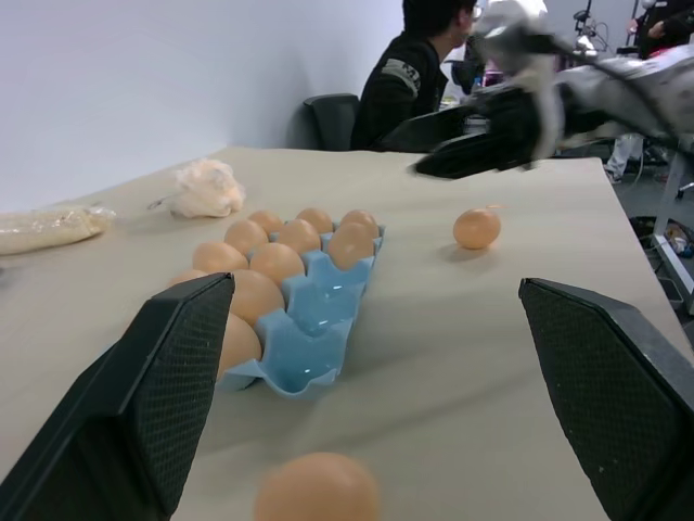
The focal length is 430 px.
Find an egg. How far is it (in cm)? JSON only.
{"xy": [319, 487], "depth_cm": 15.5}
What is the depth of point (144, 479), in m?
0.063
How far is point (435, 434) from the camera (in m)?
0.214
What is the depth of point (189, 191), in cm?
55.2
